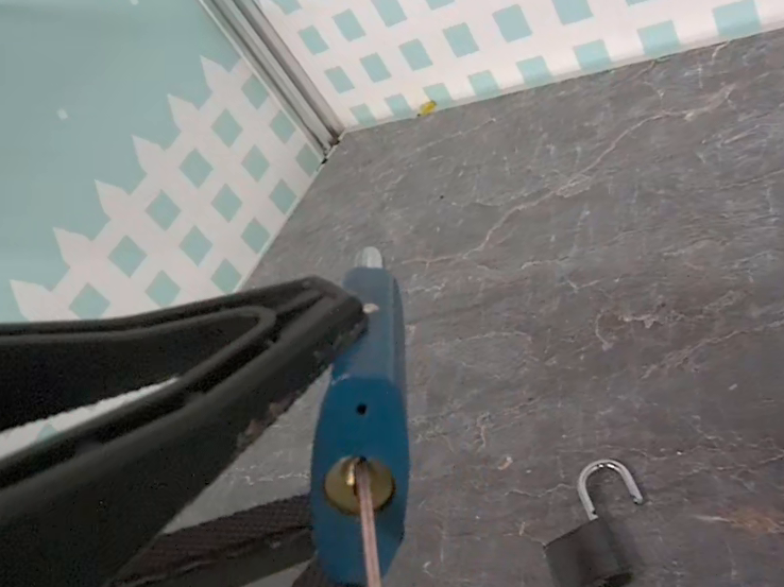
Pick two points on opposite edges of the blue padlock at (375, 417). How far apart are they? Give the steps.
Actual size ≈ 1.3 cm
Edge pixels: (320, 416), (405, 419)
Size in pixels = √((405 - 320)² + (419 - 416)²) = 85 px
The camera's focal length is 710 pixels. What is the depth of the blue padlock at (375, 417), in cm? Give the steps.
Depth = focal length × actual size / size in pixels = 710 × 1.3 / 85 = 10.9 cm
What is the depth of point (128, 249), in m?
0.72
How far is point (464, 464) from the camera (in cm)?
41.1
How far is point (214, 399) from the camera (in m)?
0.09
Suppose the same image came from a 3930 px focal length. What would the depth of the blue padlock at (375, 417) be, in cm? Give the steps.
Depth = focal length × actual size / size in pixels = 3930 × 1.3 / 85 = 60.1 cm
